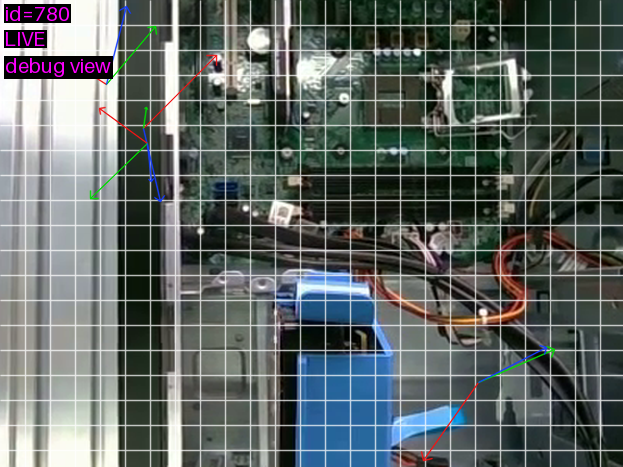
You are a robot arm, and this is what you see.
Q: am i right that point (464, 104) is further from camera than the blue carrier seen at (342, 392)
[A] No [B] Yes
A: [B]
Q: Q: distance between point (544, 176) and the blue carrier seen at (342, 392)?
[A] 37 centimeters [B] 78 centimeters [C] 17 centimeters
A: [A]
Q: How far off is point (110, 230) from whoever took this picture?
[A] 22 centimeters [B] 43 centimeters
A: [B]
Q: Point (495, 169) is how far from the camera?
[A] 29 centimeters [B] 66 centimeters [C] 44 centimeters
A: [C]
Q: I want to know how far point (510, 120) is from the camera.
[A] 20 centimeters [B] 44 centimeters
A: [B]
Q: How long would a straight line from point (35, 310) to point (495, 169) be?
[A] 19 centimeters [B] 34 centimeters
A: [B]
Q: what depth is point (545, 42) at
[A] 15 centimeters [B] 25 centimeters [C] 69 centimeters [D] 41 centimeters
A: [D]
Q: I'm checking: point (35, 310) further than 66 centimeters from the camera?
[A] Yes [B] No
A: [B]
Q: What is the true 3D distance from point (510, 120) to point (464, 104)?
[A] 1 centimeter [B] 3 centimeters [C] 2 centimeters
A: [B]
